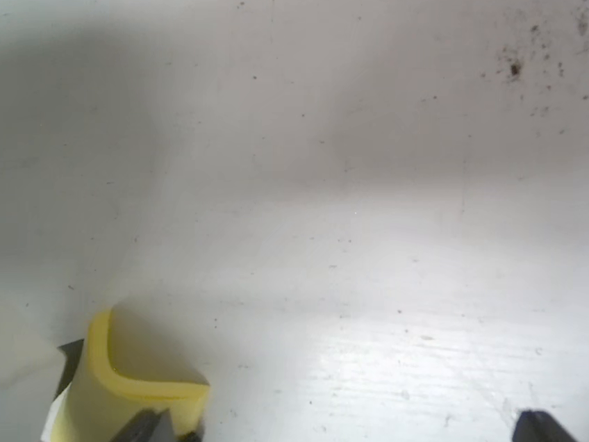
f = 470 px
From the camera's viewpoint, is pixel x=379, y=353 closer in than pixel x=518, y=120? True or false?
False
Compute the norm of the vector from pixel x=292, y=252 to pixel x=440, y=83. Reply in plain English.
Close to 8.0 cm.
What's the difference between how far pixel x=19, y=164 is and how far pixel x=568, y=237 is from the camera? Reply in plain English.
Something like 9.7 cm.
